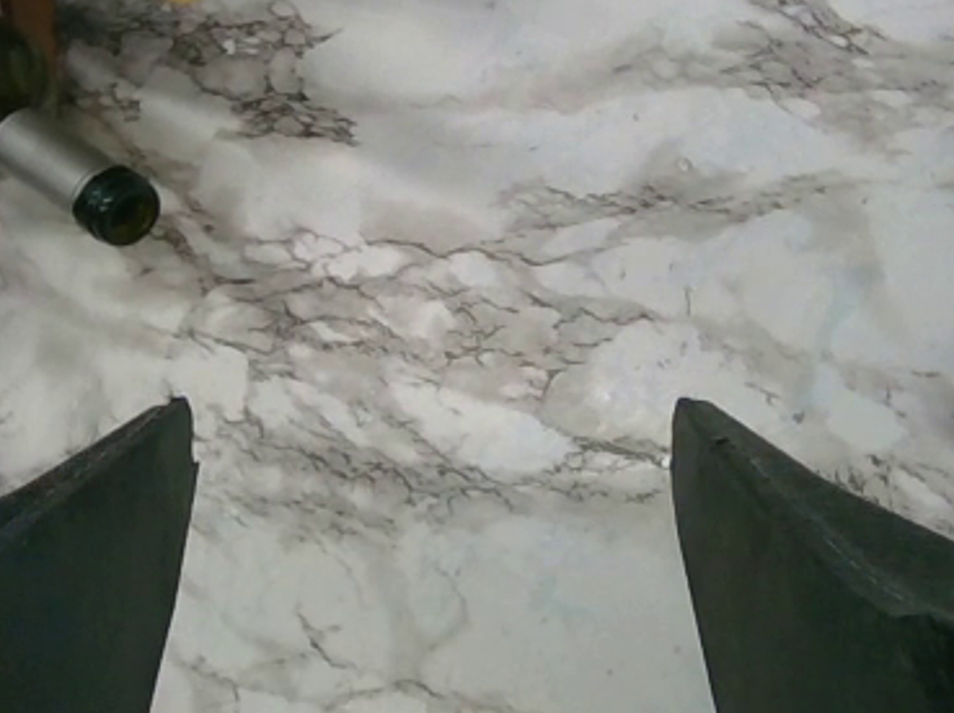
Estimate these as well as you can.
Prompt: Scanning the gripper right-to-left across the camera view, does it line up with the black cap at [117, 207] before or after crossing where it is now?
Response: after

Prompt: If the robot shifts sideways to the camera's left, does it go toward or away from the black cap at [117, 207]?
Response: toward

